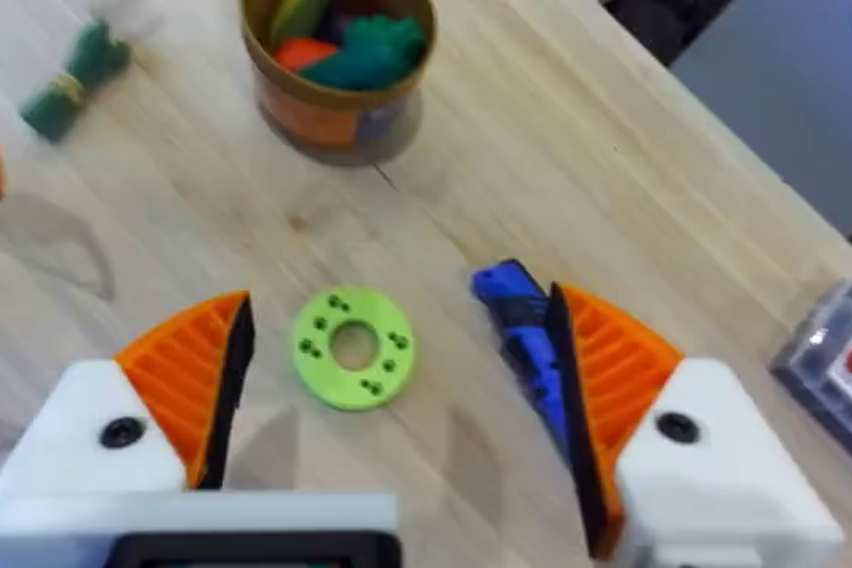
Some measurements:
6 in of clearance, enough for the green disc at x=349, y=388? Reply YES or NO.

YES.

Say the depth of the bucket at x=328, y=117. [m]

0.407

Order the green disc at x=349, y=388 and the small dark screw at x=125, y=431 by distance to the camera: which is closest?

small dark screw

